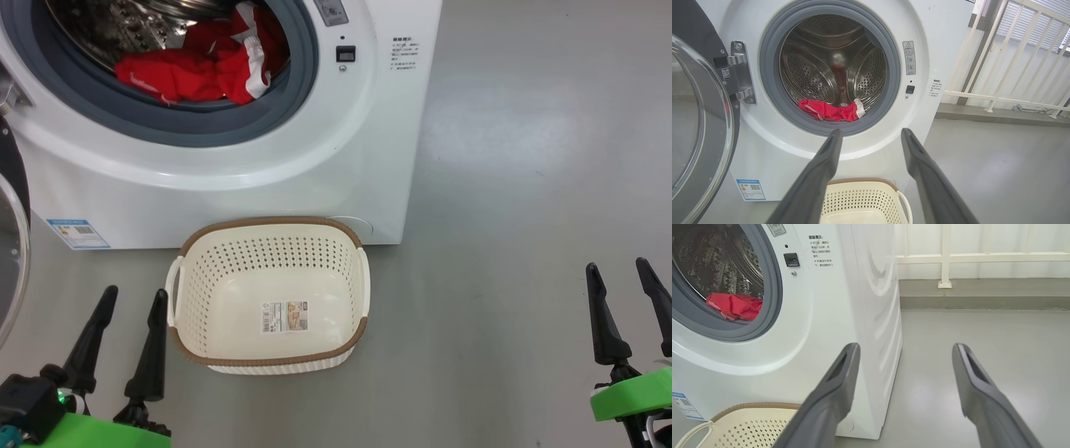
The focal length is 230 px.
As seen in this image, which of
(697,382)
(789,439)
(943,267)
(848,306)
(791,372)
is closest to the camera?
(789,439)

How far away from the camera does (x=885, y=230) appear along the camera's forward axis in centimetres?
59.5

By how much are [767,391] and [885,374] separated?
0.29m

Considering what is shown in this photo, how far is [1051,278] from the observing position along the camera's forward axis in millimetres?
1201

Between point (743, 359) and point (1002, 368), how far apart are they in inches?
30.03

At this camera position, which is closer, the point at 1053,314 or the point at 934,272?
the point at 1053,314

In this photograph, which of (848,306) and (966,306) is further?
(966,306)

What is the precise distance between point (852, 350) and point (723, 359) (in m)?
0.57

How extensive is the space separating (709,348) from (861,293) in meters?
0.39

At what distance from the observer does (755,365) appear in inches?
21.79

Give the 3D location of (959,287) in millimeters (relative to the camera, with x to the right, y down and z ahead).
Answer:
(475, -261, 1223)

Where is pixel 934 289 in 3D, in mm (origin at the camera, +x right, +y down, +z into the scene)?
(340, -250, 1235)

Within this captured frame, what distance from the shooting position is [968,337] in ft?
3.09

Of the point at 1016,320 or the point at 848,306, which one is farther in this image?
the point at 1016,320

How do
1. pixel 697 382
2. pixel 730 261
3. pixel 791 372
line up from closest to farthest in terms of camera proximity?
1. pixel 791 372
2. pixel 697 382
3. pixel 730 261

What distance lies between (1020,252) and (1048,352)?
0.61 metres

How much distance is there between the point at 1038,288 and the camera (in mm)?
1099

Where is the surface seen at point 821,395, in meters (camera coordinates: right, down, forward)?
(-0.017, 0.021, 0.083)

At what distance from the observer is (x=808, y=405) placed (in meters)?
0.08

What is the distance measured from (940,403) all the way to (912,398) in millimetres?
86

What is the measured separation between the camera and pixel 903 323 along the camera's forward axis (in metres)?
1.11

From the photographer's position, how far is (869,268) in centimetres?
47.6

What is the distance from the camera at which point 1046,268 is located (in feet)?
3.94
